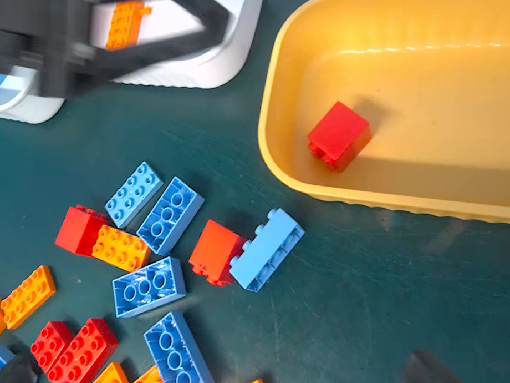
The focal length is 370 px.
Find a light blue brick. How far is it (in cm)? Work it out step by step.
Pixel: (168, 220)
Opposite edges: (149, 247), (190, 188)
Size in pixels = sqrt((190 - 149)^2 + (247 - 188)^2) = 72 px
True size ≈ 6.7 cm
Depth = focal length * true size / size in pixels = 370 * 6.7 / 72 = 34.4 cm
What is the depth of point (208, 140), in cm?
39.6
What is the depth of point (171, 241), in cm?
35.7
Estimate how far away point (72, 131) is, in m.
0.484
